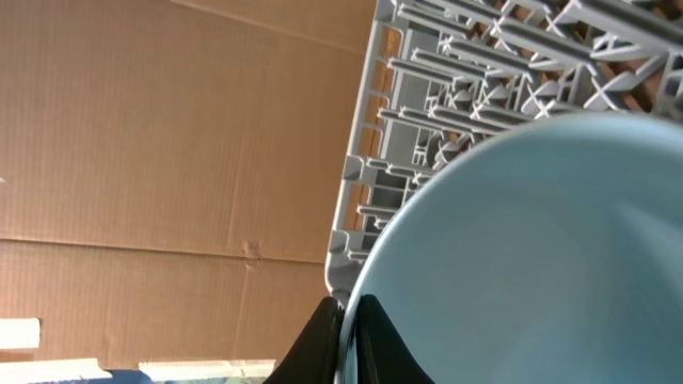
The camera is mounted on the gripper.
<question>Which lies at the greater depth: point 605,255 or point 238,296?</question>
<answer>Point 238,296.</answer>
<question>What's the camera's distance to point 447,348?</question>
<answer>116 millimetres.</answer>
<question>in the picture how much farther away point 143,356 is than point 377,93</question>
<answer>163 millimetres.</answer>
